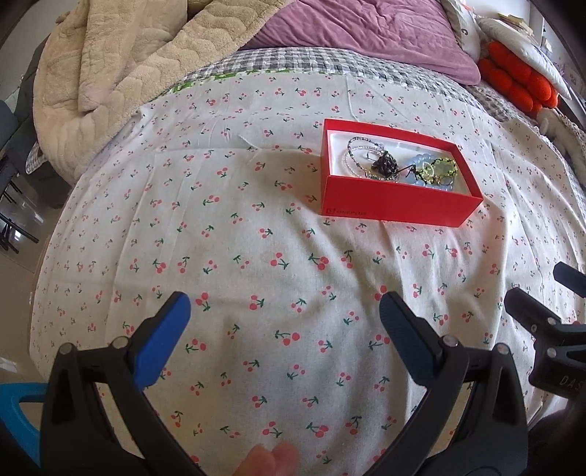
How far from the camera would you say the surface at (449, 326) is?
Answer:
~15.9 centimeters
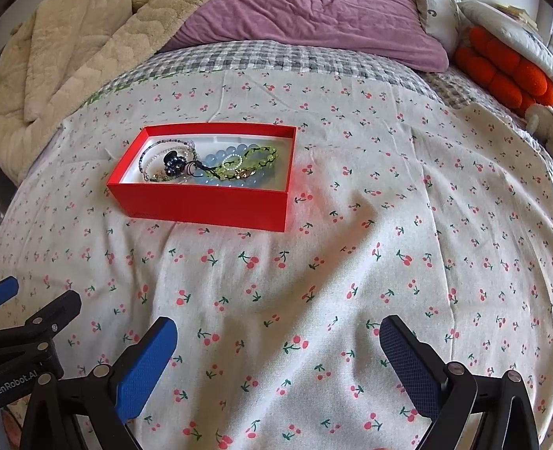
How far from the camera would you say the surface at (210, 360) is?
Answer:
~16.5 centimeters
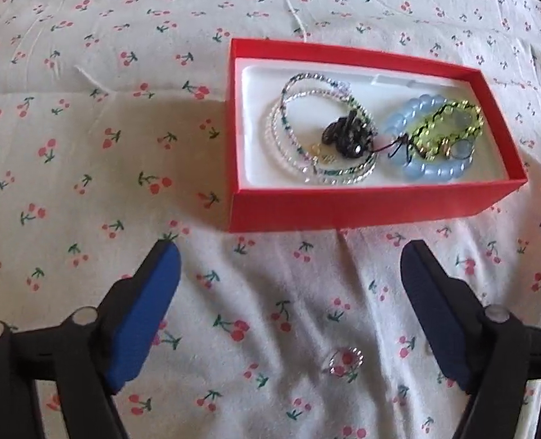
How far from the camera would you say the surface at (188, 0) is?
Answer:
~24.0 centimeters
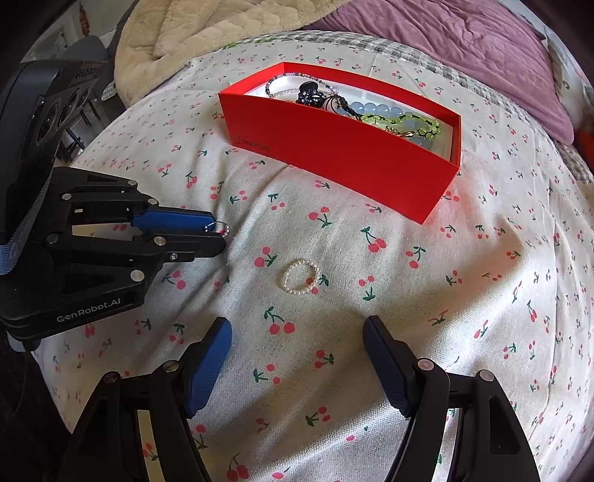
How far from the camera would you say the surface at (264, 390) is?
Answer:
~10.3 centimeters
